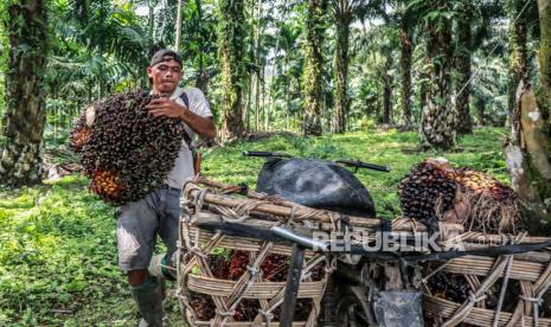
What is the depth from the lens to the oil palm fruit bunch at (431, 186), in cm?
196.5
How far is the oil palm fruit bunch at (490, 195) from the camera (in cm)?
185.6
